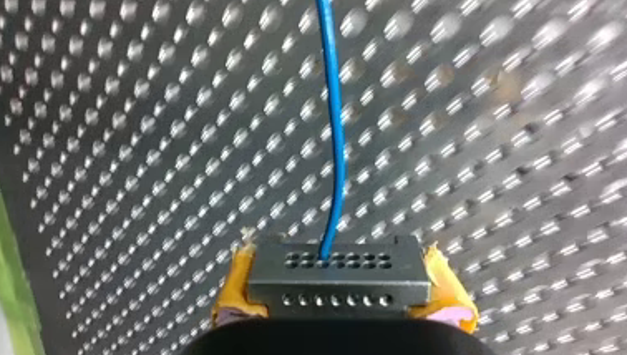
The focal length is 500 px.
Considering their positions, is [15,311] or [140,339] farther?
[15,311]

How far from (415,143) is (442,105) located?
0.88 inches

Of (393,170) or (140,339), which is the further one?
(140,339)

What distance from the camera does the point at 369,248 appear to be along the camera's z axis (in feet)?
0.402

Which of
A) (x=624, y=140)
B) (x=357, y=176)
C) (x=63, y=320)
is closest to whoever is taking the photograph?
(x=624, y=140)

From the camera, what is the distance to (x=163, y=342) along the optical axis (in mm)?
373

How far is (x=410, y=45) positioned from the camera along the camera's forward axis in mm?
216

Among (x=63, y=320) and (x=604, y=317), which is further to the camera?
(x=63, y=320)

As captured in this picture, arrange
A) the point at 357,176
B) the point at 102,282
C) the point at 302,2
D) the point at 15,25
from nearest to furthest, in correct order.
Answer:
the point at 302,2
the point at 357,176
the point at 15,25
the point at 102,282

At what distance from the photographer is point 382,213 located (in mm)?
256

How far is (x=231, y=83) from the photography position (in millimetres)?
257

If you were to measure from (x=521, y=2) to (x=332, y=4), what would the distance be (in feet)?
0.254

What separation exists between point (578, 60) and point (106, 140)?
0.254 meters

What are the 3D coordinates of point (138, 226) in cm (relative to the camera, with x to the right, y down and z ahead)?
(-11.4, 3.2, 32.9)

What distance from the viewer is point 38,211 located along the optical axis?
1.180ft

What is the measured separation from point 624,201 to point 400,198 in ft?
0.319

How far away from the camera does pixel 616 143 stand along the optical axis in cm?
20.1

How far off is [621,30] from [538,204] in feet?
0.259

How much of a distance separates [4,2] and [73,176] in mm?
107

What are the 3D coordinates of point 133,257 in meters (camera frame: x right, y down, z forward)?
(-0.122, 0.055, 0.344)

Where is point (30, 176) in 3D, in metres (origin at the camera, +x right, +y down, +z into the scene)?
(-0.191, 0.000, 0.347)

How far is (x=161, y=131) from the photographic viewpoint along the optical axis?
0.288 m

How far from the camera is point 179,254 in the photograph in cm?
32.6
